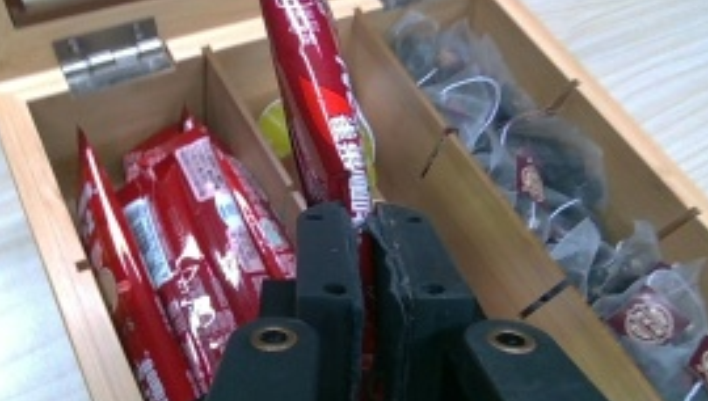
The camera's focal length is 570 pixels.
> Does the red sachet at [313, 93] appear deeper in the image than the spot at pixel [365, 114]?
No.
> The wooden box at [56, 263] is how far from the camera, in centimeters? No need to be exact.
About 16 cm.
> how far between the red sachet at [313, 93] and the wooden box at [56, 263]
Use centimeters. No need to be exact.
About 10 cm.
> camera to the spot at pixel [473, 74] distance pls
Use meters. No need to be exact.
About 0.25 m.
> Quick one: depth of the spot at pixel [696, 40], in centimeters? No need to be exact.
About 42 cm.
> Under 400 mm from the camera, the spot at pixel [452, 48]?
Yes.
